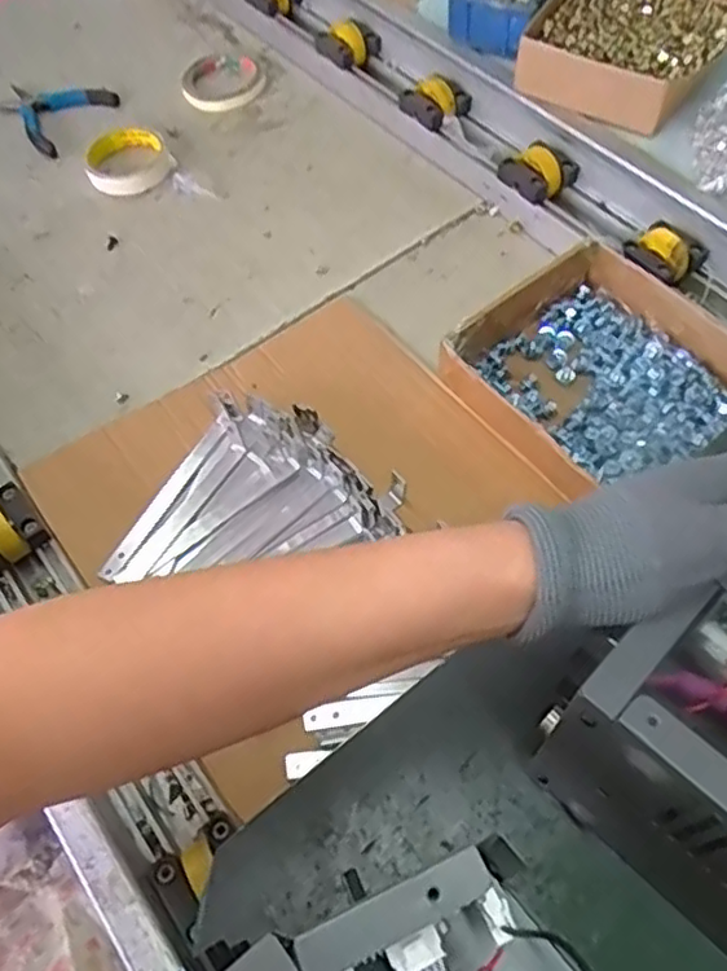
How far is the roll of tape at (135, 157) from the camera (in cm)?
80.6
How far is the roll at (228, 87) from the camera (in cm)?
88.1
